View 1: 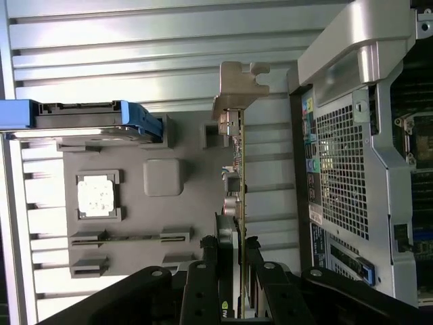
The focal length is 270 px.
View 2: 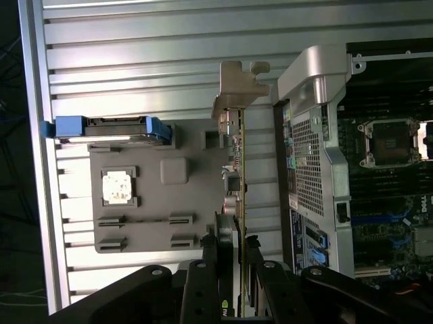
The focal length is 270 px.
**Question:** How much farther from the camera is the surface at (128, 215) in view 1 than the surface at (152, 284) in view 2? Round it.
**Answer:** 10 inches

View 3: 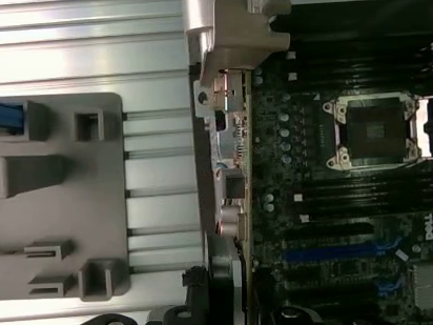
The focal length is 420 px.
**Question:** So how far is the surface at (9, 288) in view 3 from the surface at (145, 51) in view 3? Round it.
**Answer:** Approximately 11 inches

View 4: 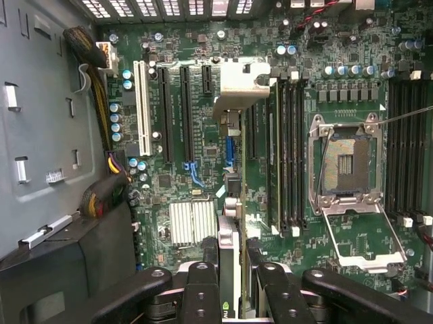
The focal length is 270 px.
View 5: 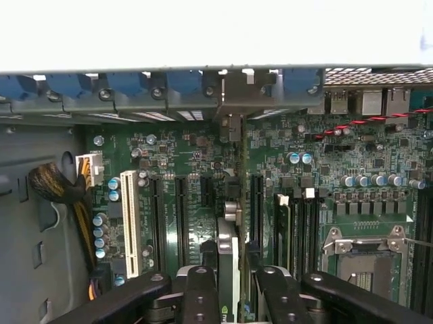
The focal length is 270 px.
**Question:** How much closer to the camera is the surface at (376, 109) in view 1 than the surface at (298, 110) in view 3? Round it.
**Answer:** 8 inches

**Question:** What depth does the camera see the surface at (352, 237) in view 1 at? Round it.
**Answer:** Approximately 9 inches

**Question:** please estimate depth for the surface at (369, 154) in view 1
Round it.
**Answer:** Approximately 8 inches

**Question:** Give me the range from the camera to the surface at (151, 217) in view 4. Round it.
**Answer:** Approximately 11 inches

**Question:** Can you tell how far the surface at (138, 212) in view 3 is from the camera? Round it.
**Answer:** Approximately 17 inches

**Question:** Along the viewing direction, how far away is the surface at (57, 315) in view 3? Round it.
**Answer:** Approximately 17 inches

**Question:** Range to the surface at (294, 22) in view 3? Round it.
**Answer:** Approximately 12 inches

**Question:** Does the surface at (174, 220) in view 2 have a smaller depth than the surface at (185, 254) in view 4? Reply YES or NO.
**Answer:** NO

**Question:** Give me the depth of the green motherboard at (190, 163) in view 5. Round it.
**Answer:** Approximately 9 inches

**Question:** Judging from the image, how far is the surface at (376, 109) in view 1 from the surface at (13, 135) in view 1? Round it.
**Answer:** Approximately 11 inches

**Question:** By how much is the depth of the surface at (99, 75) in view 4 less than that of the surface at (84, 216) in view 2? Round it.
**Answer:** 8 inches

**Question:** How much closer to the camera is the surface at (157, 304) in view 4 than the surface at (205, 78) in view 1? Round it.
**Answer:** 10 inches

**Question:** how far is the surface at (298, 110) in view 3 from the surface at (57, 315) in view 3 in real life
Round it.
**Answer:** Approximately 13 inches

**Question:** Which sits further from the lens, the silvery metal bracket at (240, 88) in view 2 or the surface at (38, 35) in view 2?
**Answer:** The surface at (38, 35) in view 2

